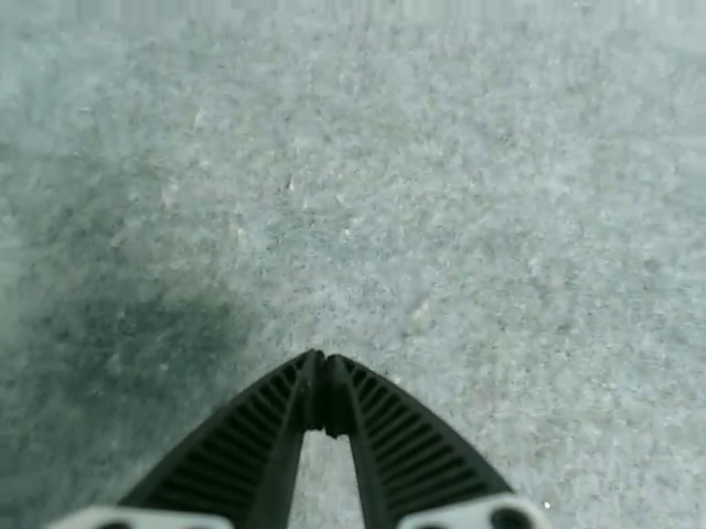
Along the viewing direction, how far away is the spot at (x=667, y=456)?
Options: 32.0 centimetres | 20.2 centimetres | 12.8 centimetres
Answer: 20.2 centimetres
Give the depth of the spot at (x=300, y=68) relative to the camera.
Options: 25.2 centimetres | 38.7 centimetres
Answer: 25.2 centimetres
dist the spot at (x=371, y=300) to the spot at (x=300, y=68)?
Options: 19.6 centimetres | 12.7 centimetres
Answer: 12.7 centimetres
